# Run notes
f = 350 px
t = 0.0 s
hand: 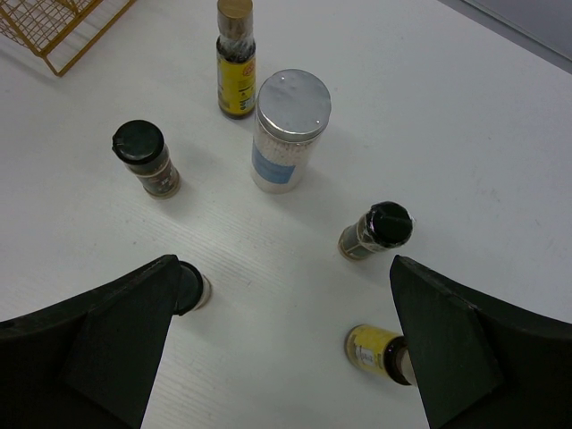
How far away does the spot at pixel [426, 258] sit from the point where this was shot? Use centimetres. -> I'd estimate 40 cm.
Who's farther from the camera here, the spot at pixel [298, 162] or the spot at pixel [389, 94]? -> The spot at pixel [389, 94] is further away.
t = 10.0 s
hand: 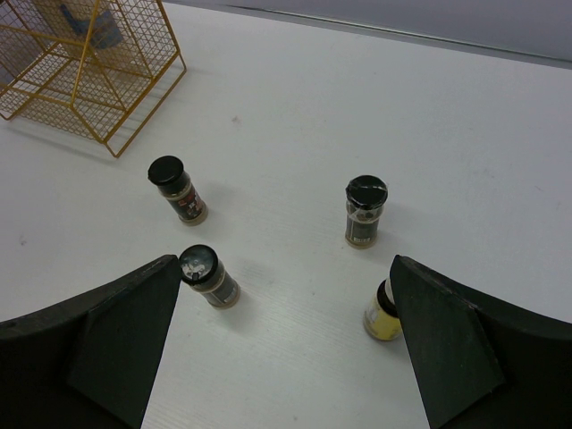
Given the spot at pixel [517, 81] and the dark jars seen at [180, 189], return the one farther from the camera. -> It's the spot at pixel [517, 81].
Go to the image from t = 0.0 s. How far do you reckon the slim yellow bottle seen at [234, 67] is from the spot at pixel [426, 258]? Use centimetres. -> Around 29 cm.
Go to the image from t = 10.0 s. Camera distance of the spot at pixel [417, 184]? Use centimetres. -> Close to 47 cm.
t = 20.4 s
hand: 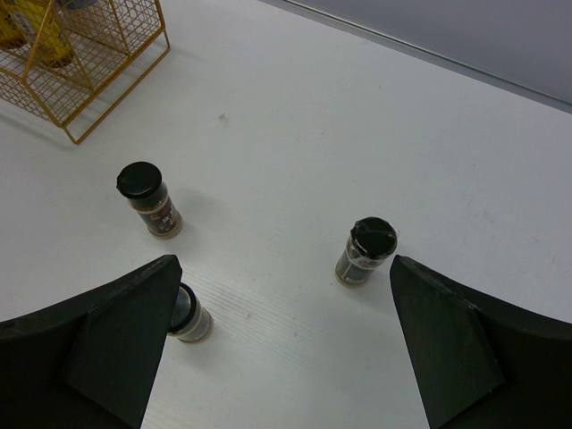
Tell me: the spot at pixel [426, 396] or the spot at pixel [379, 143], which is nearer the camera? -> The nearer one is the spot at pixel [426, 396].
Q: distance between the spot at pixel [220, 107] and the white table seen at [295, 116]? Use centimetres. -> Roughly 11 cm.
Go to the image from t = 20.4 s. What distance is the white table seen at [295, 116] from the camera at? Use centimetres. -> Roughly 50 cm.
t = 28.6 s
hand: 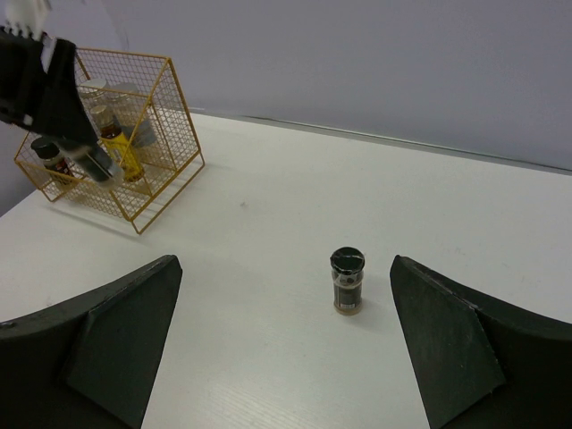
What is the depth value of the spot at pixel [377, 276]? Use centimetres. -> The camera is 52 cm from the spot at pixel [377, 276].
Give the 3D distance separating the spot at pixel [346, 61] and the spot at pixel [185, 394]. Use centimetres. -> About 65 cm apart.
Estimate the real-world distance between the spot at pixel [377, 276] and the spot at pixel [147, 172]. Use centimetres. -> Roughly 51 cm.
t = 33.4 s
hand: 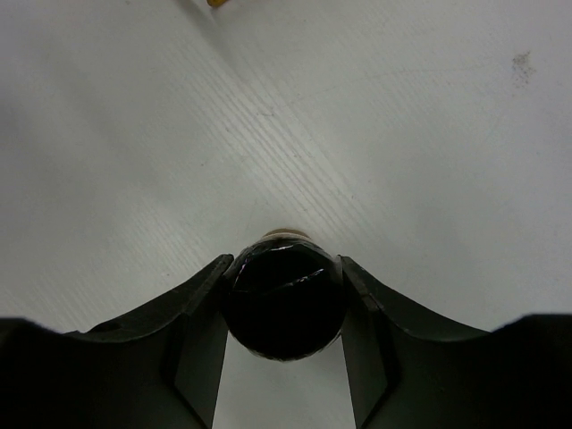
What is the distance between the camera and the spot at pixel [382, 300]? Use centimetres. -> Depth: 9 cm.
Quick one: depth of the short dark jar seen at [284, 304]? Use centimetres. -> Approximately 11 cm.
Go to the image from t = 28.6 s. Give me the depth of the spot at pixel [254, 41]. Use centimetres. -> It's 76 cm away.
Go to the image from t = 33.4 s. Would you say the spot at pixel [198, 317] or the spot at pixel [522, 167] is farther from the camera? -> The spot at pixel [522, 167] is the more distant one.
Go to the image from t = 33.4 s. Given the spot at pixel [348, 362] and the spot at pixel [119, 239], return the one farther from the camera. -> The spot at pixel [119, 239] is further.
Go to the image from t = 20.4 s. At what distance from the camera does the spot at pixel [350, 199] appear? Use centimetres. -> 44 cm from the camera.
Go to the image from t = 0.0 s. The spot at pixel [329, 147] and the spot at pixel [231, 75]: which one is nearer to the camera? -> The spot at pixel [231, 75], it seems.
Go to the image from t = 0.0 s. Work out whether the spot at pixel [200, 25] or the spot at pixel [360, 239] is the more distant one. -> Looks like the spot at pixel [200, 25].
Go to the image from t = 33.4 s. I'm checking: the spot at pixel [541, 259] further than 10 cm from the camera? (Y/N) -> Y
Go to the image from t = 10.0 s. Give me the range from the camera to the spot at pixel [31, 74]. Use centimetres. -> Somewhere near 68 cm.
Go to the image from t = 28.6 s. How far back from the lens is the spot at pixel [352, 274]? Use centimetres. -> Its depth is about 41 cm.
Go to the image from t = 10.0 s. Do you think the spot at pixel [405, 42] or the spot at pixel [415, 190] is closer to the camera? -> Going with the spot at pixel [415, 190].
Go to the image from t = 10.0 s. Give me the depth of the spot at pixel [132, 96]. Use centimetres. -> About 61 cm.
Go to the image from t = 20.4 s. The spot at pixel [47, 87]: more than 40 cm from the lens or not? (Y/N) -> Y
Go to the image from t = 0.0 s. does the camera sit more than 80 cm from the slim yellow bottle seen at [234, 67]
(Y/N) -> N
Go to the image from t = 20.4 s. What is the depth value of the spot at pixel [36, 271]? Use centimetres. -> It's roughly 39 cm from the lens.
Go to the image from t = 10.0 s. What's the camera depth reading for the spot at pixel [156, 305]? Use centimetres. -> Estimated at 12 cm.
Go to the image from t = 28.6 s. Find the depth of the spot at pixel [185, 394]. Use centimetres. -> Somewhere near 43 cm.
